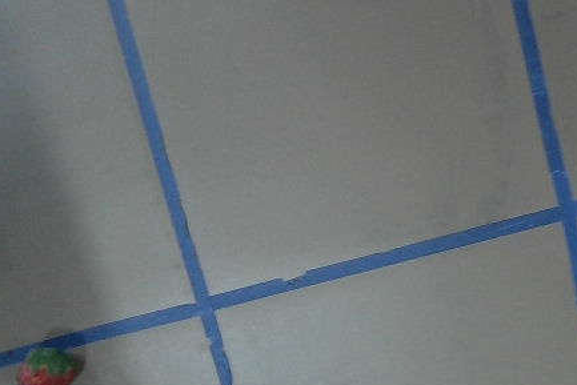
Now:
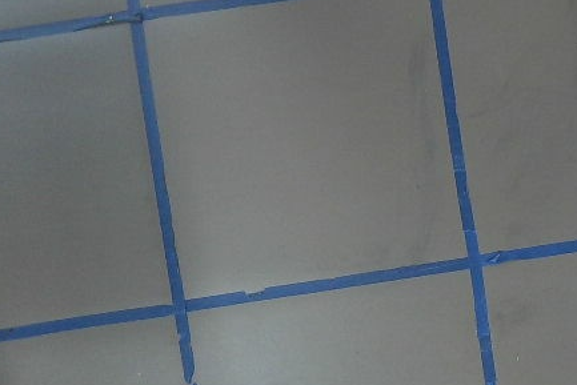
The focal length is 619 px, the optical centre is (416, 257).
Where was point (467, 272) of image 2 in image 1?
[558, 225]
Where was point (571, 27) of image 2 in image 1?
out of view
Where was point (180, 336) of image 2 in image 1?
[210, 340]
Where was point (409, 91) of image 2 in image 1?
out of view
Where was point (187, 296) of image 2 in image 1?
[212, 291]
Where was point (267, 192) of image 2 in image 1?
[294, 150]
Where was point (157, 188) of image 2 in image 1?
[157, 160]
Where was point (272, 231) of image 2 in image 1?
[306, 199]
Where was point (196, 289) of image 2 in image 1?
[222, 282]
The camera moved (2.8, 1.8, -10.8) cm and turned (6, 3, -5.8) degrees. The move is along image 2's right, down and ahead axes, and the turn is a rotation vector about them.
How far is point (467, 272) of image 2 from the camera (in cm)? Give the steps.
Same point in image 1: (558, 225)
Lens distortion: small
With the camera's turn undone = (558, 225) rotated by (-6, -3, 5.8) degrees = (524, 303)
Disparity in x = 524 − 467 = 57 px
Pixels from centre = 524 − 416 = 108 px
Depth = (focal length × move right − pixels from centre × move ahead) / disparity = (619 × 2.8 − 108 × (-10.8)) / 57 = (1733.2 − (-1166.4)) / 57 = 2899.6 / 57 = 50.9 cm
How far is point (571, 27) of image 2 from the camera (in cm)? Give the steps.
Same point in image 1: out of view, so can't triangulate
Depth ≈ 50.2 cm
